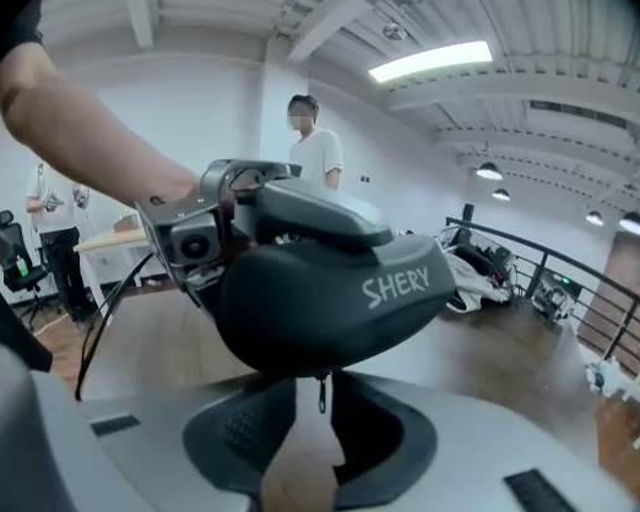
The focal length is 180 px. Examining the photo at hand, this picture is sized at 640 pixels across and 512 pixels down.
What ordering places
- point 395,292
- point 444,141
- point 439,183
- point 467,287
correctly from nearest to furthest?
point 395,292, point 467,287, point 444,141, point 439,183

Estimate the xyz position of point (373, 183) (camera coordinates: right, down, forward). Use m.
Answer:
(0.897, -1.241, 2.991)

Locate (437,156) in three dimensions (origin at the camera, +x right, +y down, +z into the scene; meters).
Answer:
(2.601, -2.277, 3.534)

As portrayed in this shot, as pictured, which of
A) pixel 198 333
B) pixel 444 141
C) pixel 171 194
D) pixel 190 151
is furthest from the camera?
pixel 444 141

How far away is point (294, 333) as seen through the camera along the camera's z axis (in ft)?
0.262

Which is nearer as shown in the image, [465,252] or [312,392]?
[312,392]

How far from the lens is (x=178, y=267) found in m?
0.119

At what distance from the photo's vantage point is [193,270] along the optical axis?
12.5 centimetres

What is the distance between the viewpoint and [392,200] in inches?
130.72

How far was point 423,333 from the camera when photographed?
0.316 meters

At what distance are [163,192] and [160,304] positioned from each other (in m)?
0.309

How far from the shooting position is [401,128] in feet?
9.426

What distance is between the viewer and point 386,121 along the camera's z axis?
2696mm

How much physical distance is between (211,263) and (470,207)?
3923mm

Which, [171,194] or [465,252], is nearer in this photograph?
[171,194]

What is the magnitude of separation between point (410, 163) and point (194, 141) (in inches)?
138.65

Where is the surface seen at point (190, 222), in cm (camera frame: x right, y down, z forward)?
(-9.0, -2.5, 11.4)

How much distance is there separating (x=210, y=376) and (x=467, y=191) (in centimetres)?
667.2

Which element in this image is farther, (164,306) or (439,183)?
(439,183)

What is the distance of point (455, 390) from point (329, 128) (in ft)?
9.533

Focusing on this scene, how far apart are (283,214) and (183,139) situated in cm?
237.2

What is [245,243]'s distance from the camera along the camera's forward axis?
0.147m

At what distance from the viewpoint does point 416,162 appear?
330.3cm
